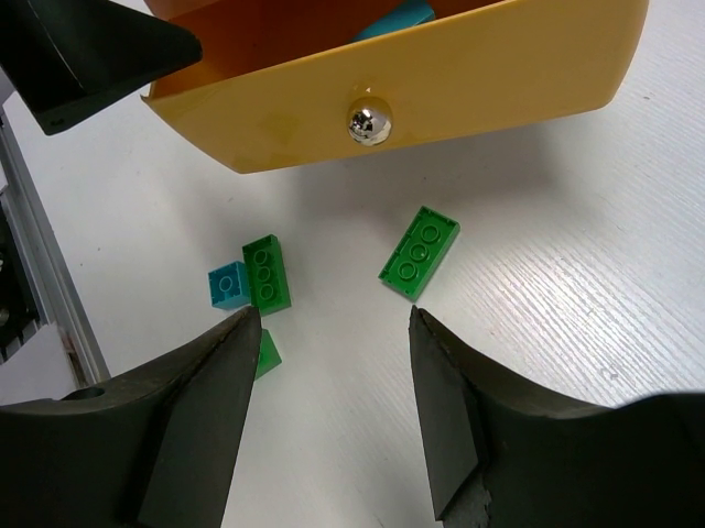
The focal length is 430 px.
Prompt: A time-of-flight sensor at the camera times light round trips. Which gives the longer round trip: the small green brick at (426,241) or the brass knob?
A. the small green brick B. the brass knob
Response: A

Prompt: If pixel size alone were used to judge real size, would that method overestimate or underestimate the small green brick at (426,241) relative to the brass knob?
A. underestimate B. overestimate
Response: A

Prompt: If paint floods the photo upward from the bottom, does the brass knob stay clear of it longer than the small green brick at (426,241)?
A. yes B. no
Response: A

